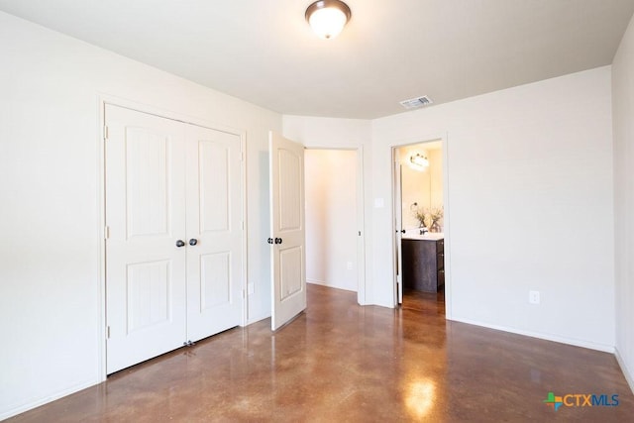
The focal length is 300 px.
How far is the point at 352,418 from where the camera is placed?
1.74 metres

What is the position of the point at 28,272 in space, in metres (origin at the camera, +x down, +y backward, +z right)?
(0.38, -1.88, -1.78)

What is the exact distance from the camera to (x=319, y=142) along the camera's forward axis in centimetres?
377

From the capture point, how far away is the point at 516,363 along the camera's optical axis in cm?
237

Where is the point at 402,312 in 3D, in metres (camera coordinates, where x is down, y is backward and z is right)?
(1.20, -3.61, 1.02)

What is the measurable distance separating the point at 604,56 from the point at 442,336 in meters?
2.67

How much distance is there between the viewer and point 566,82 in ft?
8.82

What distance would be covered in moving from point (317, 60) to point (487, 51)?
1278 mm

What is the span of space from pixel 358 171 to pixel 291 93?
4.39 ft

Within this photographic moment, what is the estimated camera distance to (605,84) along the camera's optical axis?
2.54m

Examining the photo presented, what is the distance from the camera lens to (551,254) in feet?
9.08

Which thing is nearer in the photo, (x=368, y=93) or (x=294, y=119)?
(x=368, y=93)

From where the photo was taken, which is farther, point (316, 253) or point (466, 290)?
point (316, 253)

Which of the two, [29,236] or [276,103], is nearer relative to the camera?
[29,236]

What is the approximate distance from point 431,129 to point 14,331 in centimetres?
389

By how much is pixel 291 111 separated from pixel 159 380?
291 centimetres

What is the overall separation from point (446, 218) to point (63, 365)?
3511mm

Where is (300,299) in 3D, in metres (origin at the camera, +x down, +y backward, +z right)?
(1.05, -3.61, -0.19)

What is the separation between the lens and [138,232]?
2418mm

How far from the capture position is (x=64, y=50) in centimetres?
204

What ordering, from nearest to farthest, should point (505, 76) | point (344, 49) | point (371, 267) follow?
point (344, 49)
point (505, 76)
point (371, 267)

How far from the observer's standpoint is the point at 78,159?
2086 mm

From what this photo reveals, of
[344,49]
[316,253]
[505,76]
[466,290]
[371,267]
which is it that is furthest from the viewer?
[316,253]
